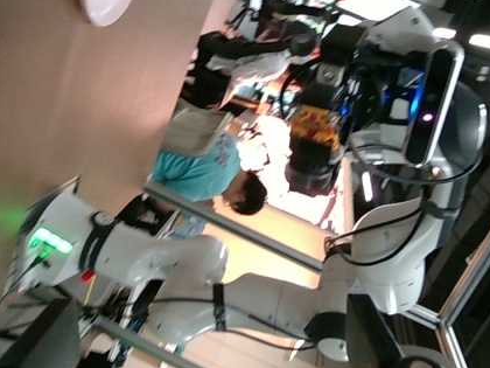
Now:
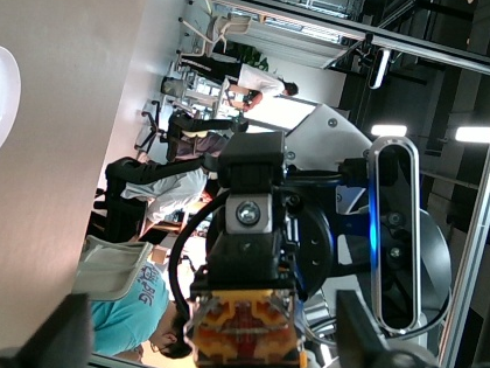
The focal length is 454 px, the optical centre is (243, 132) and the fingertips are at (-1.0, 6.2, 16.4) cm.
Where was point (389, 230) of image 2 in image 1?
[426, 103]
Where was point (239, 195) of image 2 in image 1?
[327, 63]
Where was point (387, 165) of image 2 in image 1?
[445, 62]
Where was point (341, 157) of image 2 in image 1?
[412, 47]
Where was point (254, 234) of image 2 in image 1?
[329, 85]
